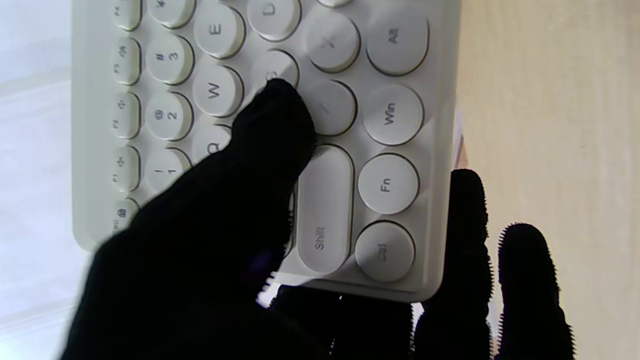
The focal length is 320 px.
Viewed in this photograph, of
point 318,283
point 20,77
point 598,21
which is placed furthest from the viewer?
point 20,77

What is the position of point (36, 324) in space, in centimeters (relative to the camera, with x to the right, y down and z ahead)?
(-53.6, 27.5, 62.1)

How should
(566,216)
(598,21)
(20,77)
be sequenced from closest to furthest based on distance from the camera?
(598,21) → (566,216) → (20,77)

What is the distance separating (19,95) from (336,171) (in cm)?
67.8

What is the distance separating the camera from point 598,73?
0.172 meters

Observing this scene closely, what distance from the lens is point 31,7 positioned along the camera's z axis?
52.0cm

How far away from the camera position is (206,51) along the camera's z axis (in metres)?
0.112

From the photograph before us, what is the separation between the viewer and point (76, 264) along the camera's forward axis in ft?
1.990

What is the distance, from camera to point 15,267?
0.593 m

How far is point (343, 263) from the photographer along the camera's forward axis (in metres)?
0.094

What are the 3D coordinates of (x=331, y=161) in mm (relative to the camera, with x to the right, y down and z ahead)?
(4, -6, 97)

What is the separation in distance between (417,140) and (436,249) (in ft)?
0.107

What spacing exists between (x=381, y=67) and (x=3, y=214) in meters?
0.742

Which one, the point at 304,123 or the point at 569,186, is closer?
the point at 304,123

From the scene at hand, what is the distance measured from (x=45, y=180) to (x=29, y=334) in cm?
30.9

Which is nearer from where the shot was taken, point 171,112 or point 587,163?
point 171,112

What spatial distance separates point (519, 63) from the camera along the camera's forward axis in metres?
0.245

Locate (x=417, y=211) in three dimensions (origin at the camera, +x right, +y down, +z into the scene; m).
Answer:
(0.029, 0.009, 0.091)

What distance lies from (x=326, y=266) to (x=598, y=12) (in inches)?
7.99

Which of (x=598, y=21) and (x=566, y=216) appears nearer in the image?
(x=598, y=21)

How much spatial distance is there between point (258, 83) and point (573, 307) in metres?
0.298

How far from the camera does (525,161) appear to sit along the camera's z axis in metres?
0.268

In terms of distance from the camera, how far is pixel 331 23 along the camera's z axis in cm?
9.8
